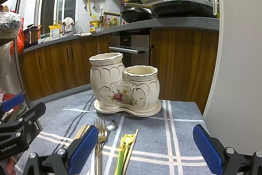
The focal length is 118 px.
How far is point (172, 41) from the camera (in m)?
0.495
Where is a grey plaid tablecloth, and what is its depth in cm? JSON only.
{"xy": [184, 148], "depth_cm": 21.2}
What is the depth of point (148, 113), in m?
0.286
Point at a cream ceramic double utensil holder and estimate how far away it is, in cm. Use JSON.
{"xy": [124, 85], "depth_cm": 25.9}
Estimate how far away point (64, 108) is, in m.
0.320
